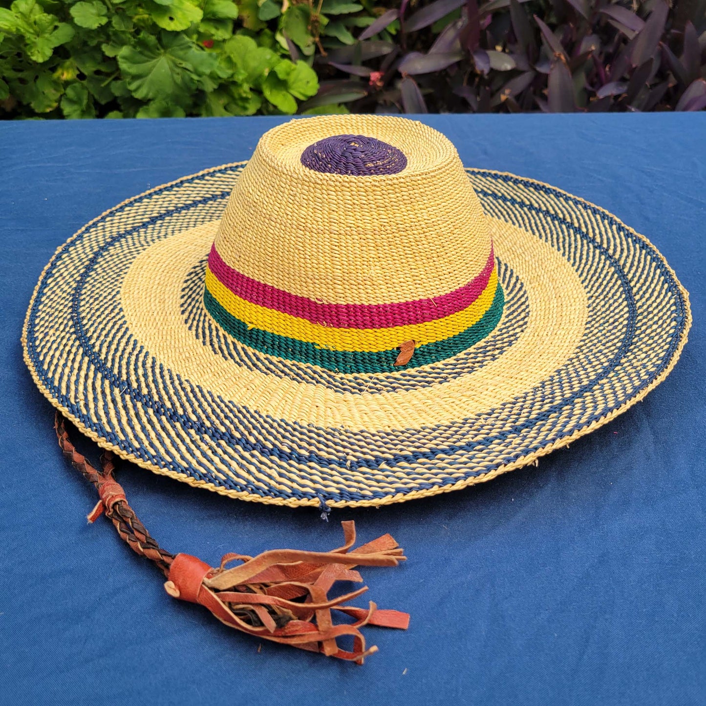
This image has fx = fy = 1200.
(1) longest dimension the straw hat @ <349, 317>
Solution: 42.6 centimetres.
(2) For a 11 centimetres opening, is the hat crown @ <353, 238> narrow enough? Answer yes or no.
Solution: No.
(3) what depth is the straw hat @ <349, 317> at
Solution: 77.2 centimetres.
